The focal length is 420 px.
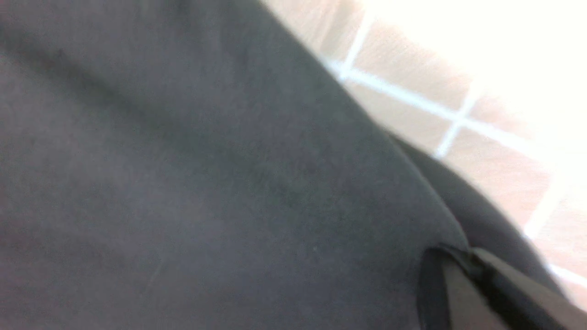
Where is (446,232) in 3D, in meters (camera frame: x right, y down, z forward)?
(0.045, 0.018, 0.129)

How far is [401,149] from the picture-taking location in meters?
0.137

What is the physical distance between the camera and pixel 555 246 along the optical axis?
15.2 centimetres

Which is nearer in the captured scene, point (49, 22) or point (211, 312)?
point (49, 22)

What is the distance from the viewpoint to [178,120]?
5.46 inches

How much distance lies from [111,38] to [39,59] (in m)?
0.025

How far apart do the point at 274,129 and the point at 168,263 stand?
2.54 inches

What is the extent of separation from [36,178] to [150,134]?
0.044 meters

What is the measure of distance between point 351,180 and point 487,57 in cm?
6.2

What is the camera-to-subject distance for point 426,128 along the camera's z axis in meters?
0.147

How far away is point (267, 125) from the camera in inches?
5.37

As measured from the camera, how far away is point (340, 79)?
5.71 inches

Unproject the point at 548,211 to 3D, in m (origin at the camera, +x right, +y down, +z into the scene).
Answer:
(0.088, 0.014, 0.149)

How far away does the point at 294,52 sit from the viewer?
0.136 meters

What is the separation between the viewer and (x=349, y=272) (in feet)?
0.463

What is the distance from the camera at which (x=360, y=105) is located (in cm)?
13.9

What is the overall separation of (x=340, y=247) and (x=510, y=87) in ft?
0.260

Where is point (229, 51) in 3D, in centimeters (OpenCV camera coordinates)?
(-2.3, -3.9, 13.2)

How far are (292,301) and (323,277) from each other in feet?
0.053
